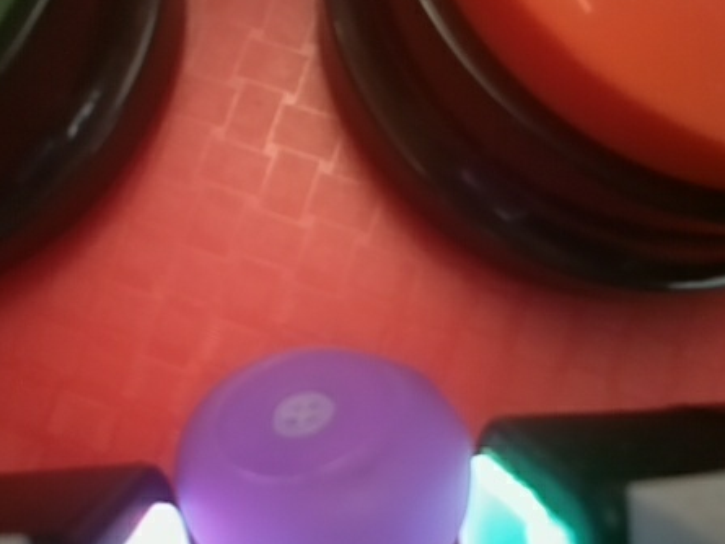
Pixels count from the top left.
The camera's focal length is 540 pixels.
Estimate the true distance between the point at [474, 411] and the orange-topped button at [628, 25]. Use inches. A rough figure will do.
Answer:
2in
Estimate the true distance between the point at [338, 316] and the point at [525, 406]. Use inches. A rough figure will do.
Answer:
1in
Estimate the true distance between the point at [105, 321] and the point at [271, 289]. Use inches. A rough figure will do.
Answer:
1in
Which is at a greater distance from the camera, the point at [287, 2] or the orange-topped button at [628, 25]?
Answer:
The point at [287, 2]
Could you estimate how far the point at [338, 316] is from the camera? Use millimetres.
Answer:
75mm
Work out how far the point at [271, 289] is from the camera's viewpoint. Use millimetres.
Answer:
75mm
